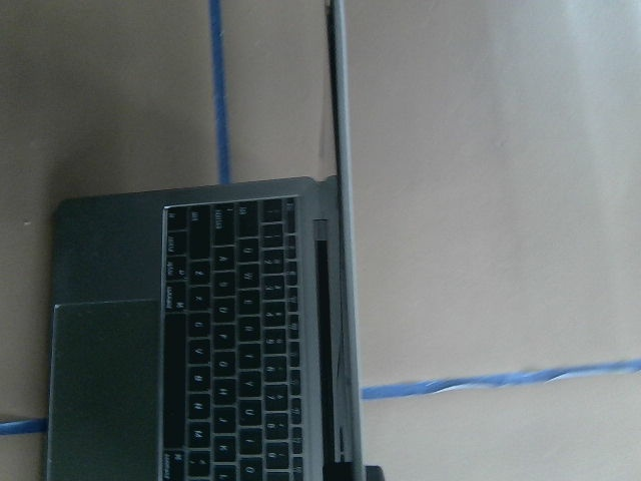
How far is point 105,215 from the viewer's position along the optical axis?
0.367 m

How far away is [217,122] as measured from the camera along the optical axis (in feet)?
1.294

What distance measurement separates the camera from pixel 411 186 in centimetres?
39.5

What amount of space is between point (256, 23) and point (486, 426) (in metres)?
0.389

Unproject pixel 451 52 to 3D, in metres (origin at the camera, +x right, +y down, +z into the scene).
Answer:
(0.116, -0.170, 0.415)

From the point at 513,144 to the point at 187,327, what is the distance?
309 millimetres

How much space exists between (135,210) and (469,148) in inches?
11.07

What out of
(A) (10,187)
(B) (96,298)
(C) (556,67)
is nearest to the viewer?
(B) (96,298)

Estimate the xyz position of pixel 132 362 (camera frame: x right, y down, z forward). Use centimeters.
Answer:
(-13.8, 8.8, 34.3)

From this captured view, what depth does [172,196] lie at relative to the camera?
365mm

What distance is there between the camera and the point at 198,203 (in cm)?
36.0

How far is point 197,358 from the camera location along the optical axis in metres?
0.336

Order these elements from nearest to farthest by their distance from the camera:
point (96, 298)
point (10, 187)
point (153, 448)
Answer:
point (153, 448) < point (96, 298) < point (10, 187)

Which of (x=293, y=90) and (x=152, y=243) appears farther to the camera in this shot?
(x=293, y=90)

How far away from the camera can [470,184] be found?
39.7 cm

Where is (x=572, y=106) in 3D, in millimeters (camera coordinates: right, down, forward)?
(223, -121, 413)

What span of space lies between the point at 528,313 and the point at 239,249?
0.787 ft

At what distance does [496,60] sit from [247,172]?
9.56 inches

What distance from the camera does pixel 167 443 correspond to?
32.6cm

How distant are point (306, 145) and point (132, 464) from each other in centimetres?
27.6

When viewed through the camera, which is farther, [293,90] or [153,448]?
[293,90]

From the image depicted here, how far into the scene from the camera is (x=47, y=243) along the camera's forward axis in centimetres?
37.1
